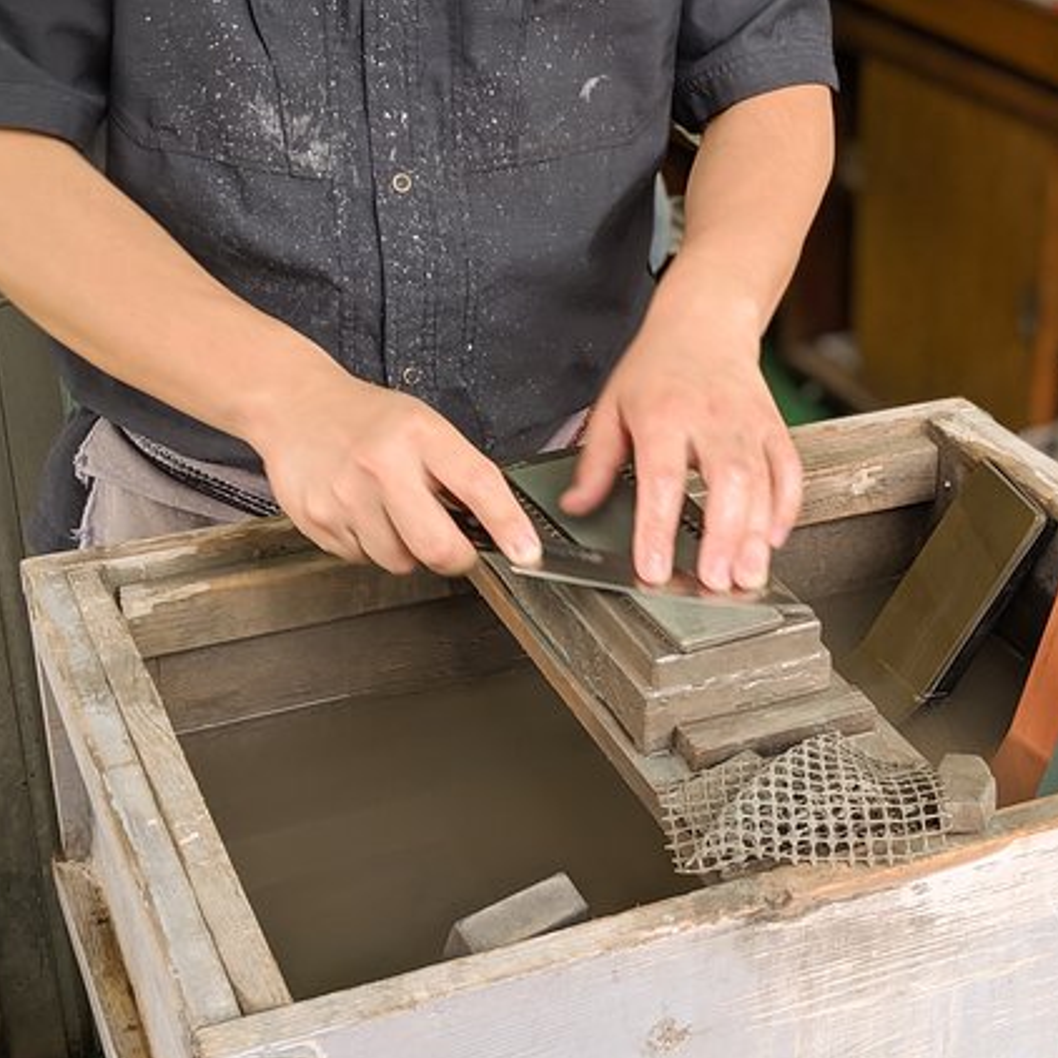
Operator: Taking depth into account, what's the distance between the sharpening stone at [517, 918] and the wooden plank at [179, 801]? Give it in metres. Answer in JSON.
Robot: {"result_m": 0.27}
